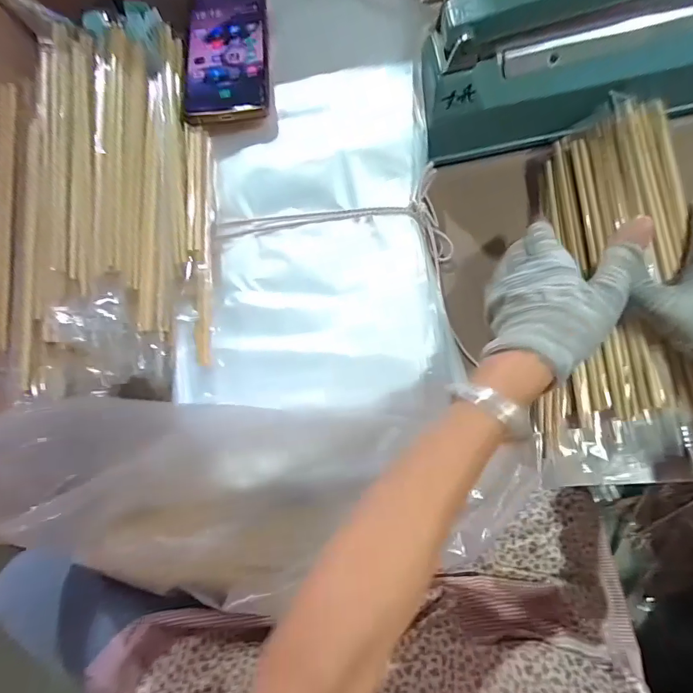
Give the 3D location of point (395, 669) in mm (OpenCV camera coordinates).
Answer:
(42, 272, 335)

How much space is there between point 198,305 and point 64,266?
4.66 inches

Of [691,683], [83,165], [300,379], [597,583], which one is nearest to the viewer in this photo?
[300,379]

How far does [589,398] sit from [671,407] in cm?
5.4

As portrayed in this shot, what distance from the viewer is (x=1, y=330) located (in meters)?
0.35

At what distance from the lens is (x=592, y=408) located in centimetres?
33.7

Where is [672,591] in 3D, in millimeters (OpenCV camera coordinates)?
(575, 431, 700)

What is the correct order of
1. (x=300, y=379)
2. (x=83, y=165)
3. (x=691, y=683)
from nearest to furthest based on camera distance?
(x=300, y=379)
(x=83, y=165)
(x=691, y=683)

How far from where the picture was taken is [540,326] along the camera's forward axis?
0.25 meters

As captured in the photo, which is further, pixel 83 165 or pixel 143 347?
pixel 83 165

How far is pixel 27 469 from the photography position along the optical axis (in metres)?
0.30

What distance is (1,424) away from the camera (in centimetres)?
27.7

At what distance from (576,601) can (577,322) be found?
306mm

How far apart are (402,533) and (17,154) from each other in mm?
450

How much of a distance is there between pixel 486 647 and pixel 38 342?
0.45 m

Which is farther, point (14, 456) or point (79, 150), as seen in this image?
point (79, 150)

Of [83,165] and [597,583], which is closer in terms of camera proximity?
[83,165]

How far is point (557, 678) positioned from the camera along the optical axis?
0.31 metres

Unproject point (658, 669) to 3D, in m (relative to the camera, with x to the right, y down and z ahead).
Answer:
(0.536, 0.555, 0.677)

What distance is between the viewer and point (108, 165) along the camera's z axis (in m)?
0.38

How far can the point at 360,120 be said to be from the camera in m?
0.38

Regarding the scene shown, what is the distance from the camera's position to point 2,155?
1.230 feet

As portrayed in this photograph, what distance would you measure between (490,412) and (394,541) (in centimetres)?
9.3
